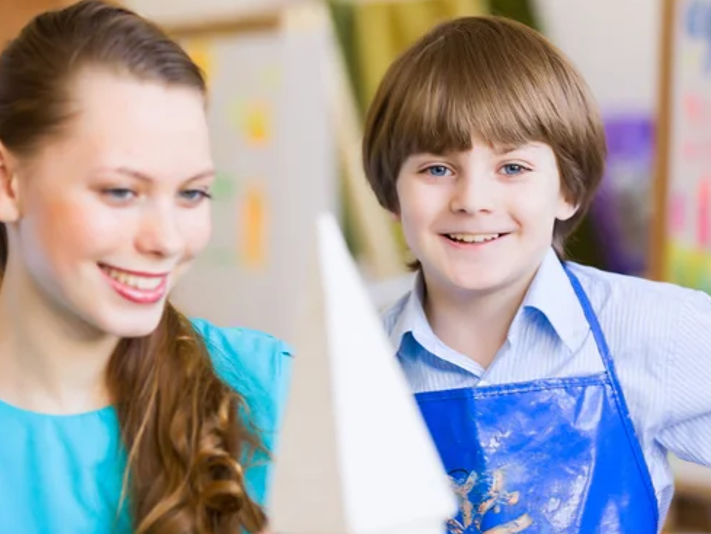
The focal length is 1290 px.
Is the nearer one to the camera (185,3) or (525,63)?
(525,63)

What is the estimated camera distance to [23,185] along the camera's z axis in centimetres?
108

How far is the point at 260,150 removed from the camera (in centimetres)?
374

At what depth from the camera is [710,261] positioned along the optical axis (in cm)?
263

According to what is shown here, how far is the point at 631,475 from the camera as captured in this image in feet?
3.99

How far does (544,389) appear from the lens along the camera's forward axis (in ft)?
4.09

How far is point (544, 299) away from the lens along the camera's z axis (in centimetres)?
126

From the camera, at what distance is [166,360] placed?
3.86 feet

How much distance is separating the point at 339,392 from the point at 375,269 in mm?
2688

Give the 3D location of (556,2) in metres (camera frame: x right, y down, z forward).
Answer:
(0.52, -0.69, 3.36)

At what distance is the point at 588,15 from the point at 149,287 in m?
2.48

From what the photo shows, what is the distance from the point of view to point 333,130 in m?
3.59

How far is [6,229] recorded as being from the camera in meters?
1.15

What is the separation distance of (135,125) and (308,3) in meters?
2.65

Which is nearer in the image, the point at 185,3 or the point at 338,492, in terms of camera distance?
the point at 338,492

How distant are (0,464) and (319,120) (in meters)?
2.56

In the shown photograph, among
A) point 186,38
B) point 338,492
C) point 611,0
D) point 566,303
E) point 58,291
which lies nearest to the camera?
point 338,492

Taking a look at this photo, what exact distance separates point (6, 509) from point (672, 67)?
6.36 feet

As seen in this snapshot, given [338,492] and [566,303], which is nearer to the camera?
[338,492]

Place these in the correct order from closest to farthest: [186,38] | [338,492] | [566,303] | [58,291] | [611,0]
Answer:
1. [338,492]
2. [58,291]
3. [566,303]
4. [611,0]
5. [186,38]

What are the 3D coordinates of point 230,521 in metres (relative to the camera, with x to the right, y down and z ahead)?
(-0.11, 0.22, 1.09)

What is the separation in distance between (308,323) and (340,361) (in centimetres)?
4

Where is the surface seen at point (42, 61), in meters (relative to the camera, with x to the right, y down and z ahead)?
(-0.26, -0.17, 1.08)
